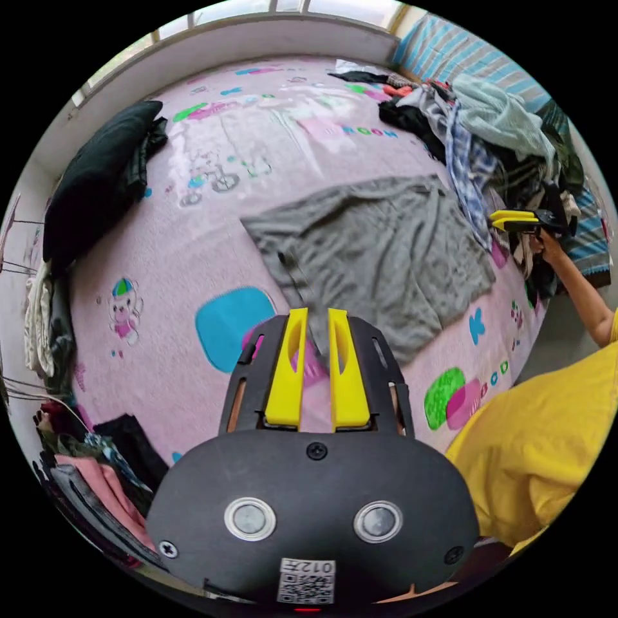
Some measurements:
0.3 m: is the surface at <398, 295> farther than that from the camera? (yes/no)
yes
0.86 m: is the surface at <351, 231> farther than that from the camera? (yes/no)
no
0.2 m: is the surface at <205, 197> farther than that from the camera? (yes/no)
yes
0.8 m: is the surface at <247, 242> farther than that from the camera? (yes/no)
no
